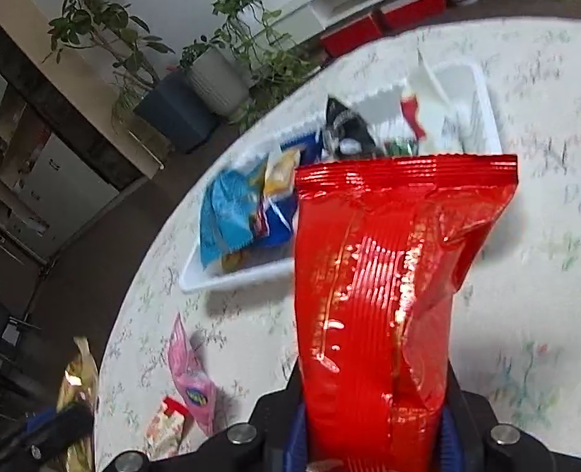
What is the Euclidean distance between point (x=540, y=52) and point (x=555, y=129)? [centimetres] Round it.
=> 13 centimetres
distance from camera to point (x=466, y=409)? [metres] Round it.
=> 0.08 metres
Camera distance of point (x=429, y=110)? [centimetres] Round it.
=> 25 centimetres
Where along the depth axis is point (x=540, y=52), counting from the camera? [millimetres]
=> 280 millimetres
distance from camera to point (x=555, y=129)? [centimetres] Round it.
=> 22 centimetres
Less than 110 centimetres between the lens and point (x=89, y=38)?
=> no
